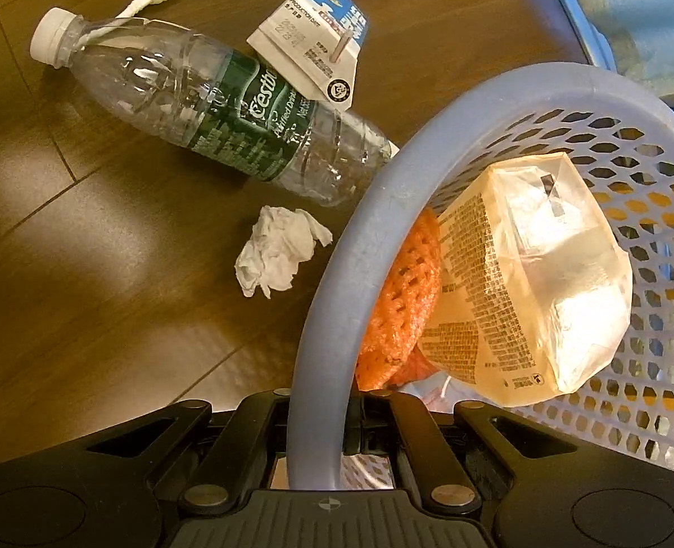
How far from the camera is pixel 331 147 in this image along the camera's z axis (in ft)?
0.750

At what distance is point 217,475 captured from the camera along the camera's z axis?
61 mm

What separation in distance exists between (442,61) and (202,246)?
0.906 feet

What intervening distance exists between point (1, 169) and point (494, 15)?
0.507m

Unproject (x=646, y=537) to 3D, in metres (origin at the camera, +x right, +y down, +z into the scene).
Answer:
(0.045, 0.038, 0.039)

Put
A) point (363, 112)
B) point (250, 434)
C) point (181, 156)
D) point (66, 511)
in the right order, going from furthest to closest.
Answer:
point (363, 112)
point (181, 156)
point (250, 434)
point (66, 511)

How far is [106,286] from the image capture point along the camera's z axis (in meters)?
0.202

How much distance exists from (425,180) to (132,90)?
17.3cm

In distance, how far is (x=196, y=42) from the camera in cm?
19.4

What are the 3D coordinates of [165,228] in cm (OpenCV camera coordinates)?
(-9.5, -2.5, 22.0)

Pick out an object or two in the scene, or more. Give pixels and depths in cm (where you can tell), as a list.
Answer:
- crushed water bottle (218,109)
- clear packet (527,278)
- orange net (403,295)
- crumpled tissue (280,250): 23.7 cm

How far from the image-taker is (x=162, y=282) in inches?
8.62

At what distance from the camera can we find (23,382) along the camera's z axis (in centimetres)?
17.3

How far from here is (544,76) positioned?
0.092 m

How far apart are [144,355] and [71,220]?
0.085m

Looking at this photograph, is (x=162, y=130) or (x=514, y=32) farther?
(x=514, y=32)

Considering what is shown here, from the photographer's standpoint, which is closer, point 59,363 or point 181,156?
point 59,363

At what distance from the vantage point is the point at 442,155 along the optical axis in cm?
8.6
